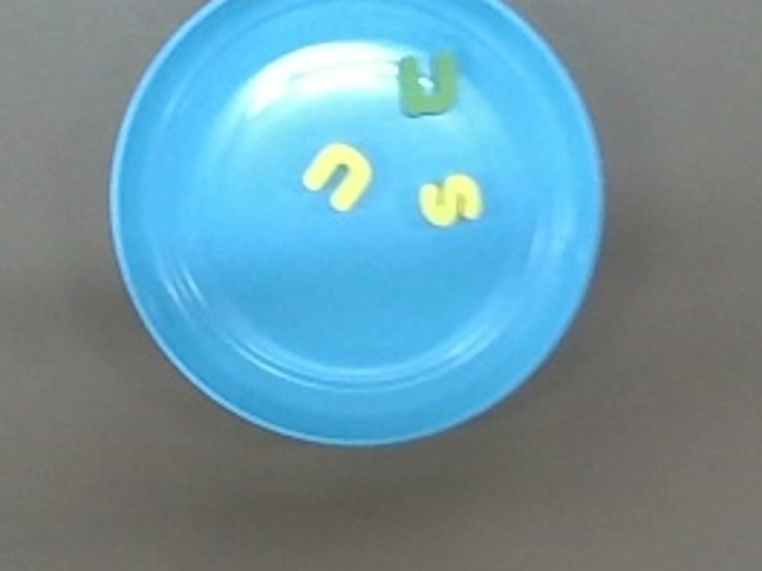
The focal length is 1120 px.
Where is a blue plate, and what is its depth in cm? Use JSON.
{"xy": [356, 200], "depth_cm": 46.6}
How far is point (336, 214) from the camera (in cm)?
46.9
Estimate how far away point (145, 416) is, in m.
0.50
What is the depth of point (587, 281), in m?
0.46
